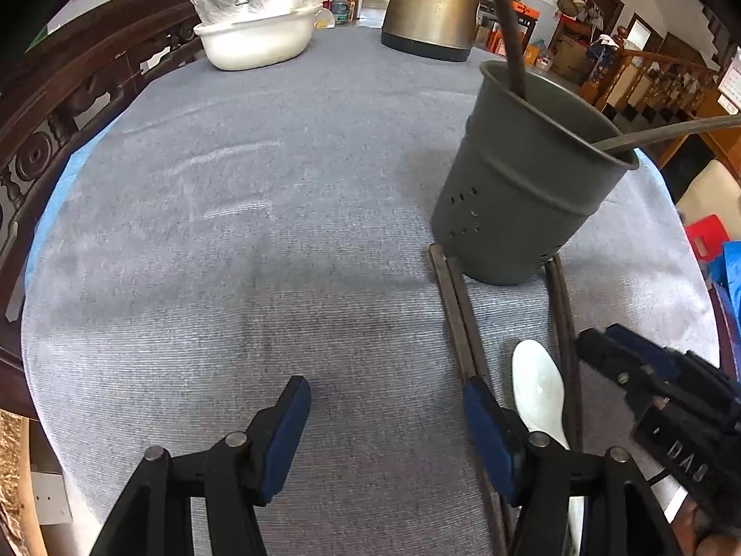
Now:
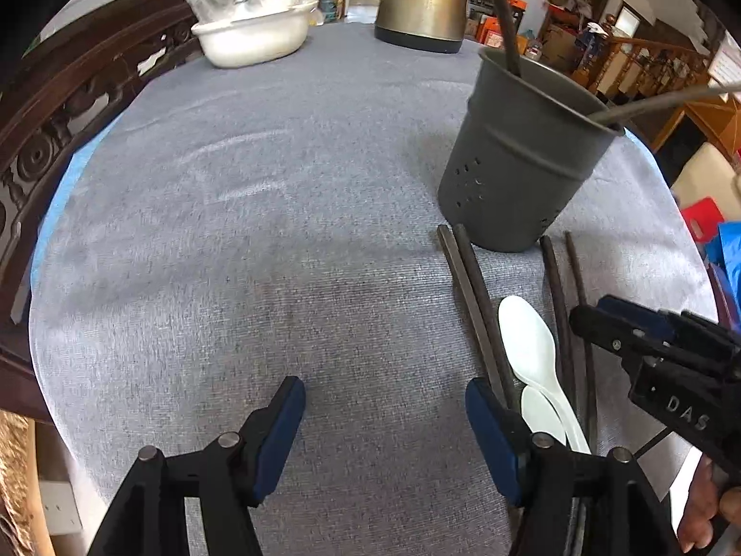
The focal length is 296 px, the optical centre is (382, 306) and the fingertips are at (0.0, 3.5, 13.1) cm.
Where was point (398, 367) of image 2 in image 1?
[376, 406]
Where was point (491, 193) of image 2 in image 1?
[487, 225]
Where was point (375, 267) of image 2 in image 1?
[356, 301]
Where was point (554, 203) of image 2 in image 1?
[555, 239]
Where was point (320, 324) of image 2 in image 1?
[297, 358]
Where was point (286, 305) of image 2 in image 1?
[264, 337]
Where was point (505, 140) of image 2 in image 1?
[504, 171]
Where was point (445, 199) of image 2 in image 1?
[439, 226]
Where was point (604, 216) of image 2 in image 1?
[607, 242]
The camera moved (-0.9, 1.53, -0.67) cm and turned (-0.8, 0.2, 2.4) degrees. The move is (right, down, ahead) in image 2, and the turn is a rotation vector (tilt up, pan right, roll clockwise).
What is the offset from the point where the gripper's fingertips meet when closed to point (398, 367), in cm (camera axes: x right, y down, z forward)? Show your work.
In image 1: (376, 406)
Lens distortion: too large to triangulate
Depth ≈ 13.2 cm
Right of the camera = (x - centre x) * depth / focal length = (398 - 382) * 13.2 / 296 = 0.7 cm
Down from the camera = (y - centre y) * depth / focal length = (367 - 306) * 13.2 / 296 = 2.7 cm
Offset = (right, down, depth) - fingertips = (0.7, 2.7, 13.2) - (0.0, 3.5, 13.1) = (0.7, -0.8, 0.1) cm
If I closed now, would that point be between the fingertips? yes
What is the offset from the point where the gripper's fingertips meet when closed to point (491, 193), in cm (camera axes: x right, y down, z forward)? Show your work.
In image 1: (487, 225)
Lens distortion: too large to triangulate
Depth ≈ 14.5 cm
Right of the camera ≈ 5.9 cm
Down from the camera ≈ -6.2 cm
Offset = (right, down, depth) - fingertips = (5.9, -6.2, 14.5) - (0.0, 3.5, 13.1) = (5.9, -9.7, 1.4) cm
If I closed now, would that point be between the fingertips? no
